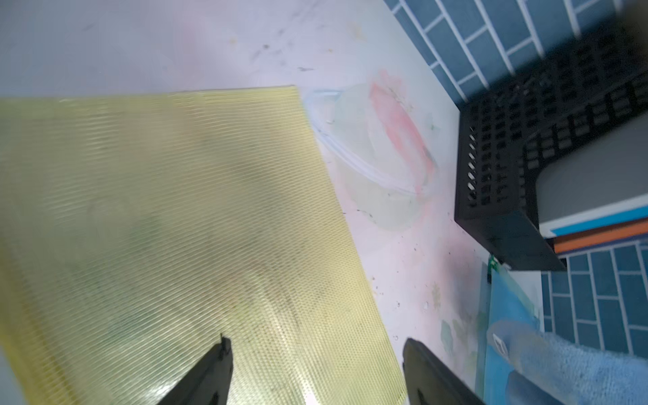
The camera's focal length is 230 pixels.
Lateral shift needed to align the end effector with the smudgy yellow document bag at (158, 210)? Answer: About 109 millimetres to the left, I think.
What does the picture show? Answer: A gripper's view of a yellowish textured sheet or pouch on a stained white surface, near a black perforated container and a blue tile pattern.
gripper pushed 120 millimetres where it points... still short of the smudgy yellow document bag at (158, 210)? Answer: no
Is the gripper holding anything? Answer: Nothing visible between the jaws
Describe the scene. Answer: A yellowish, finely textured sheet or pouch lies on a stained white surface, with two dark gripper tips at the bottom edge. Beside it is a clear item with a pinkish-red smear. On the right are a black perforated container with flat items in it, some blue items, and a blue tile-patterned background with pale lines.
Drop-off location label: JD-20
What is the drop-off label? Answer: JD-20
